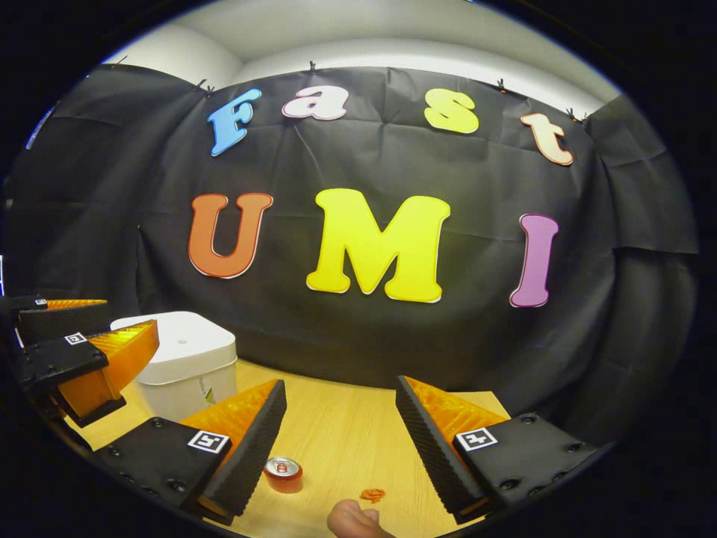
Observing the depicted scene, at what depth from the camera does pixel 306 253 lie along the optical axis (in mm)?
653

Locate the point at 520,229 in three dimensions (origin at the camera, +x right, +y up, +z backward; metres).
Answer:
(0.492, 0.140, -0.596)

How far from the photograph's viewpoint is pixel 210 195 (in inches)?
27.08

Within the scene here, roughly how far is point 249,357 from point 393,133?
0.982 meters

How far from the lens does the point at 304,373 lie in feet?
2.266

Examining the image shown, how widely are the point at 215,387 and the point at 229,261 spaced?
48.4 centimetres

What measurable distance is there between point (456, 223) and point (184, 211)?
3.037 ft

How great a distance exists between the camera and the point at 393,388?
669 millimetres

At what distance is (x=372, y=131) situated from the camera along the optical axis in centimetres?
68.3

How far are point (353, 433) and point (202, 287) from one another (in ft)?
2.249

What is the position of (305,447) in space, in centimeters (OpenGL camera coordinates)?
(-10.7, -43.6, -37.0)

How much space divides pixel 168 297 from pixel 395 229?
861 mm

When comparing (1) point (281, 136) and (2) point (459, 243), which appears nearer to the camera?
(2) point (459, 243)

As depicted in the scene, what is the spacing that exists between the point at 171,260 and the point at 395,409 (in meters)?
0.939

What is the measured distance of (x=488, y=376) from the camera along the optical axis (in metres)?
0.616

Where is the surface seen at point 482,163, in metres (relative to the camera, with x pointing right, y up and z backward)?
(0.414, 0.394, -0.638)

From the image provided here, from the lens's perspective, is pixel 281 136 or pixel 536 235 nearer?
pixel 536 235

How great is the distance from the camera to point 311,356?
2.209 ft

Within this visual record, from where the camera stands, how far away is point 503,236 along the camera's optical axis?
0.602 meters

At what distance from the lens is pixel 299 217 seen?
66.1 cm
